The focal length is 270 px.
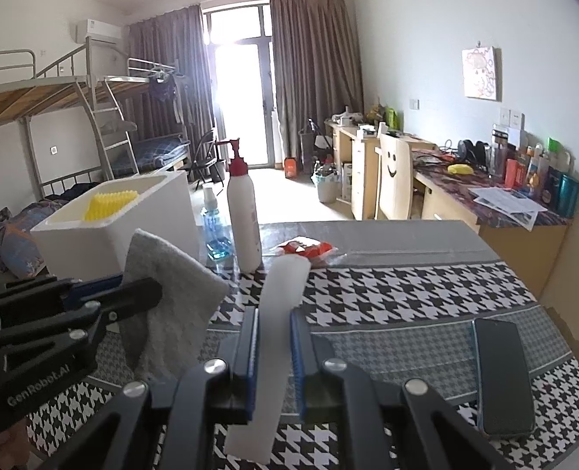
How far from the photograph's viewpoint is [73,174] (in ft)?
5.41

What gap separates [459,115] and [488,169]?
1.902 feet

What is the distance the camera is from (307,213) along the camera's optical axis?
238.2 cm

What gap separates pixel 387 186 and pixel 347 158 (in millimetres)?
1381

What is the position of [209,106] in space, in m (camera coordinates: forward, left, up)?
(3.234, 1.072, 1.775)

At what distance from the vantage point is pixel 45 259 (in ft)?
0.75

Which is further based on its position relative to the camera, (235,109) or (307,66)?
(235,109)

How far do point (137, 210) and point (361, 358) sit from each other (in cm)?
27.9

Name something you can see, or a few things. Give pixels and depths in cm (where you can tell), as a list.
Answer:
- dark smartphone [502,381]
- white translucent soft strip [273,342]: 11.1 cm
- black-and-white houndstooth tablecloth [404,289]: 34.0 cm

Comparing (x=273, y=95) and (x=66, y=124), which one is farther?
(x=273, y=95)

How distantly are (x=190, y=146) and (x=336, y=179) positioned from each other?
6.998 feet

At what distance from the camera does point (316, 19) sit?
2.73m

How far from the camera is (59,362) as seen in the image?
63 mm

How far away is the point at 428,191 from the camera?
33.80 inches

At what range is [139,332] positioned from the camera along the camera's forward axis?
13.2 cm

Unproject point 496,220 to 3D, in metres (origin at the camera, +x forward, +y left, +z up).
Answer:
(0.529, -0.530, 0.044)

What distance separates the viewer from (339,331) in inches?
11.23

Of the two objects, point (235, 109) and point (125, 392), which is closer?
point (125, 392)
